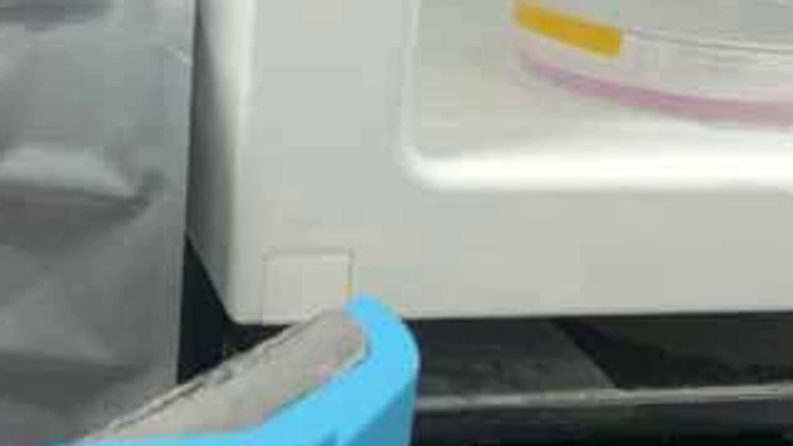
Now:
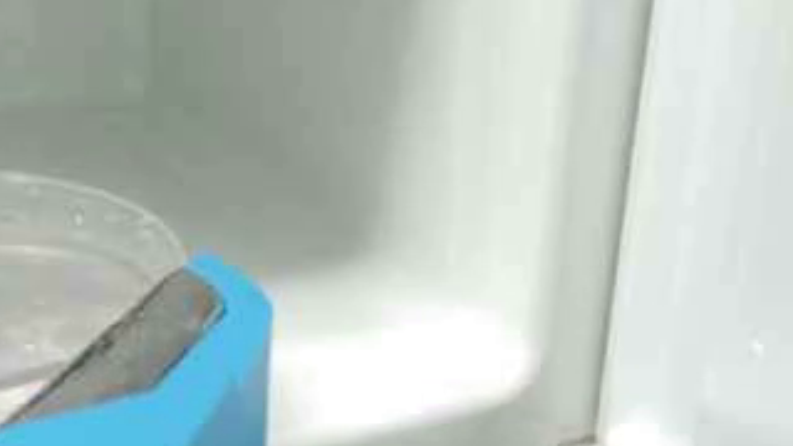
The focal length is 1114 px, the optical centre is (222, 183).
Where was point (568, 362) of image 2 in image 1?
out of view
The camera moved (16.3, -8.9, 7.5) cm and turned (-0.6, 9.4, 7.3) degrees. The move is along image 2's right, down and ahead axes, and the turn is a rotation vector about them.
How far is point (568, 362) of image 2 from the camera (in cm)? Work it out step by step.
Match in image 1: out of view, so can't triangulate
Depth ≈ 25.6 cm
